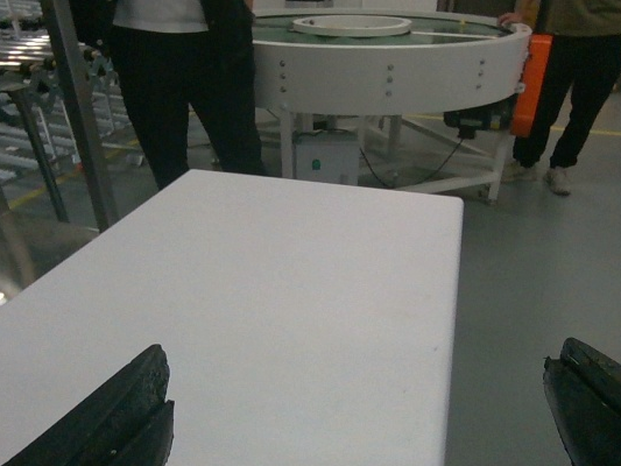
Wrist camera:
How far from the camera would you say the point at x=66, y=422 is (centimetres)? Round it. I'd estimate 8 centimetres.
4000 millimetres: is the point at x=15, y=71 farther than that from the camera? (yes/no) no
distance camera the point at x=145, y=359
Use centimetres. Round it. 9 centimetres from the camera.
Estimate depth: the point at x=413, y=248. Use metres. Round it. Close to 0.62 metres.
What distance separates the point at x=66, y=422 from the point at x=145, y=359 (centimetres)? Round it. approx 2 centimetres
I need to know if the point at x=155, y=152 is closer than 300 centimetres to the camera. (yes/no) yes
